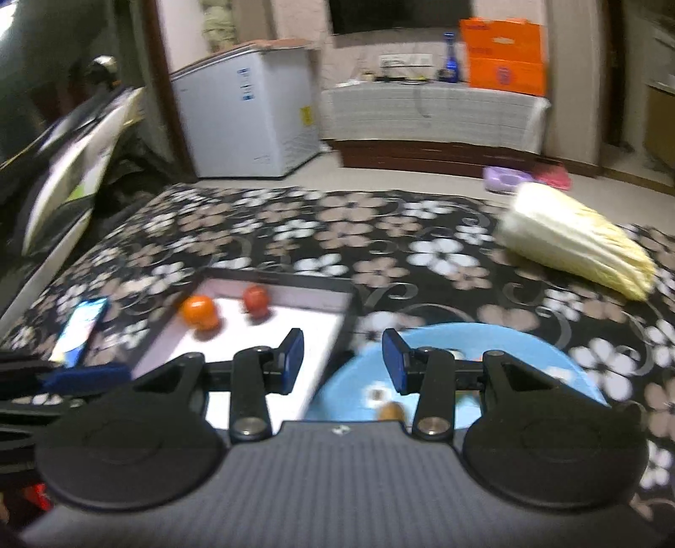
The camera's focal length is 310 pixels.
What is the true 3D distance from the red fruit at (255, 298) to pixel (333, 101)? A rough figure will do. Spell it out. one hundred sixty-six centimetres
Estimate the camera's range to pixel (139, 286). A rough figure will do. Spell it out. thirty-eight centimetres
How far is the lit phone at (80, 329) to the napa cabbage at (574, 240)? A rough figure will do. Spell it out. sixty centimetres
